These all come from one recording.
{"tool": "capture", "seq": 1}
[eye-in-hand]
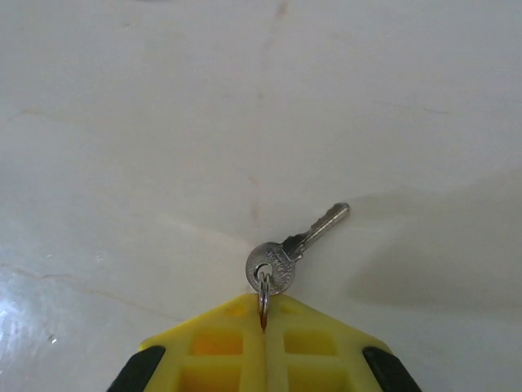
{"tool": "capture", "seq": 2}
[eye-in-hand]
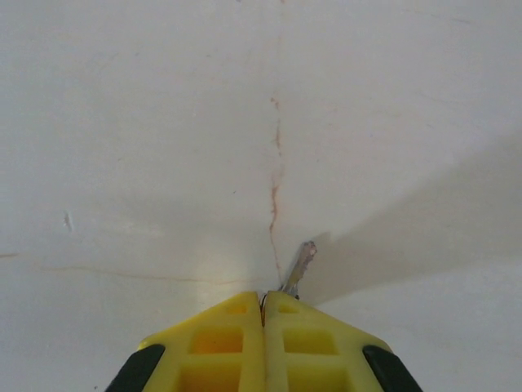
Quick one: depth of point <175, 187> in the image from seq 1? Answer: Roughly 105 mm
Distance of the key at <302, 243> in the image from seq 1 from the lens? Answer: Roughly 94 mm
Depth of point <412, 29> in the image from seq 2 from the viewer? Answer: Roughly 81 mm
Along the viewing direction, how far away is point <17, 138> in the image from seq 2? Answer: Roughly 85 mm
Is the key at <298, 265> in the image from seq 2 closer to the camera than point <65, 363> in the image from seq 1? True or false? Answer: True
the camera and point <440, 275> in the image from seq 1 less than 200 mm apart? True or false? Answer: True
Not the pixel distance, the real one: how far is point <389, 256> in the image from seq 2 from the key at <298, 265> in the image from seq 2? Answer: Roughly 28 mm
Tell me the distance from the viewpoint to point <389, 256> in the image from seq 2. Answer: Roughly 95 mm
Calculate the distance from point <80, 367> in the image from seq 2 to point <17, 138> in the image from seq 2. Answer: Roughly 73 mm
